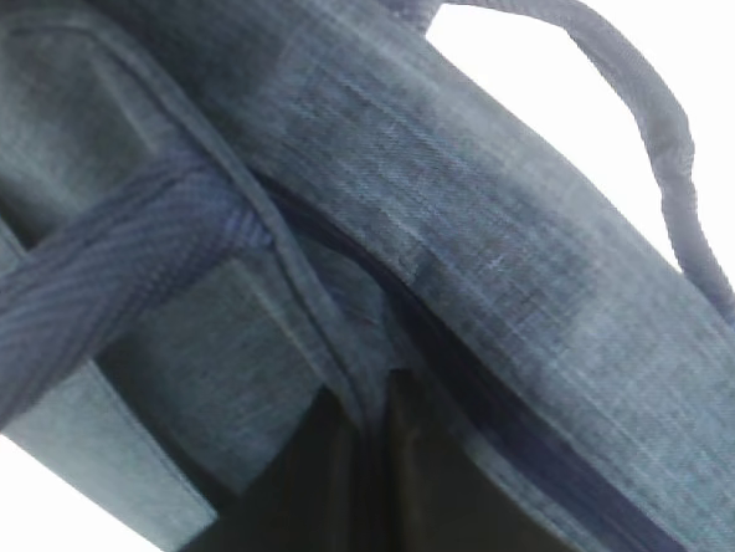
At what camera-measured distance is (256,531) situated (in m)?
0.07

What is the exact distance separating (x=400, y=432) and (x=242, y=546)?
0.106 ft

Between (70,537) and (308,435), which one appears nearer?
(308,435)

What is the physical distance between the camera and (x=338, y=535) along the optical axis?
0.07 meters

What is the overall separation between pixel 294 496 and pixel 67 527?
0.555ft

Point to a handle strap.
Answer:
(123,269)

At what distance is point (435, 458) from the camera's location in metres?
0.09

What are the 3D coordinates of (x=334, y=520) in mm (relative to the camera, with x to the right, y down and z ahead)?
(-4, 28, 73)

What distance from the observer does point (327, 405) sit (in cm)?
10.1

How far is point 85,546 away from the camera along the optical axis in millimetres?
210

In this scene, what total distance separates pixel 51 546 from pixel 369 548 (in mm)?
162

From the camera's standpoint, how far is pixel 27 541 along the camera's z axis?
0.666 ft

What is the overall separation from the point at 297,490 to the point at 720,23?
346mm

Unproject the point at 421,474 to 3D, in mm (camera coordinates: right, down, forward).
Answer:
(7, 26, 82)

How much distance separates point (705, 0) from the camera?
31.2 cm

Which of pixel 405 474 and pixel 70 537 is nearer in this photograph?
pixel 405 474

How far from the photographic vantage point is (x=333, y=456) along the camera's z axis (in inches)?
3.40
